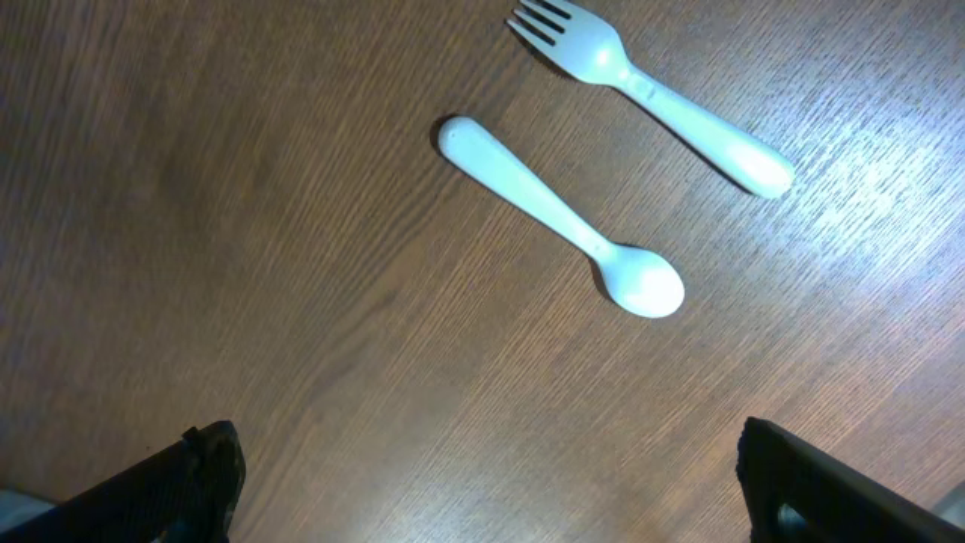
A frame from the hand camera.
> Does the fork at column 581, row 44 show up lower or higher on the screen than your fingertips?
higher
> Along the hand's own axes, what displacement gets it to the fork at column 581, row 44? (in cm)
4.5 cm right, then 7.2 cm up, then 16.9 cm forward
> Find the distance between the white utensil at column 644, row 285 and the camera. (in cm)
roughly 25.9 cm
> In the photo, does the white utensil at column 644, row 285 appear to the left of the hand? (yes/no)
no
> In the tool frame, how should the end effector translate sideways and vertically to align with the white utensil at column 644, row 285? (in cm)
8.7 cm right, then 4.4 cm down
